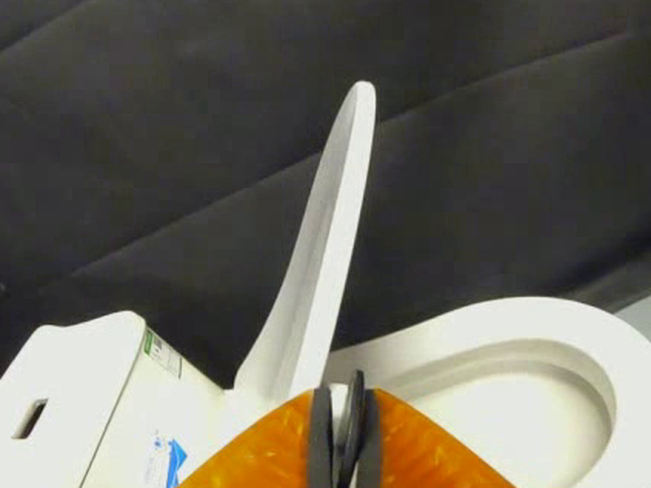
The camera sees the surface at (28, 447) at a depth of 372 mm.
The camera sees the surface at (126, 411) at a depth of 456 mm.
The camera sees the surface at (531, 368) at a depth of 488 mm.
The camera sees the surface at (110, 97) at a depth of 641 mm.
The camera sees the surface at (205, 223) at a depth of 745 mm.
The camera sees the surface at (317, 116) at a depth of 689 mm.
